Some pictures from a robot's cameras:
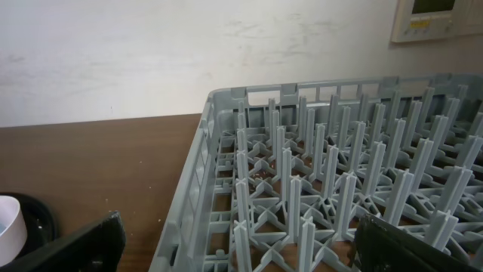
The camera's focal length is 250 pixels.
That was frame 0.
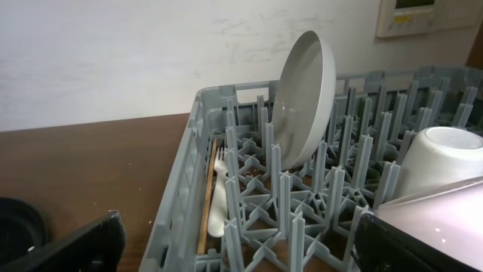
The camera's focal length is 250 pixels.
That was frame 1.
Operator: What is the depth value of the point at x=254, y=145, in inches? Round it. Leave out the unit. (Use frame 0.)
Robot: 17
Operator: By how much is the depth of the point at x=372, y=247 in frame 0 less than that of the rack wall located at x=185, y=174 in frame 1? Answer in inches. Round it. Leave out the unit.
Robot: 7
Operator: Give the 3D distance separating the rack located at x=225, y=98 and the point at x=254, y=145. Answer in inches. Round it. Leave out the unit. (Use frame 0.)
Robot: 4
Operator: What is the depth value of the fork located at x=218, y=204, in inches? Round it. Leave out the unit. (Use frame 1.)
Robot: 12
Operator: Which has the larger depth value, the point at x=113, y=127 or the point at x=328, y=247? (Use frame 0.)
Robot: point at x=113, y=127
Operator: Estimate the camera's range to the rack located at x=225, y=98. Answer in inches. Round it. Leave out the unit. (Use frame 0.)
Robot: 19
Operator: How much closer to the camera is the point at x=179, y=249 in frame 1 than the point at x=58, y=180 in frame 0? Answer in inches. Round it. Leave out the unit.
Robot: 9
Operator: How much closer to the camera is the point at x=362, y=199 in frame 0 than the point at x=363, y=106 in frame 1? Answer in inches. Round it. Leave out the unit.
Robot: 3
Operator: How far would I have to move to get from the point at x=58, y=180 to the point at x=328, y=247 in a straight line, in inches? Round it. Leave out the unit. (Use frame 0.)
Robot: 18
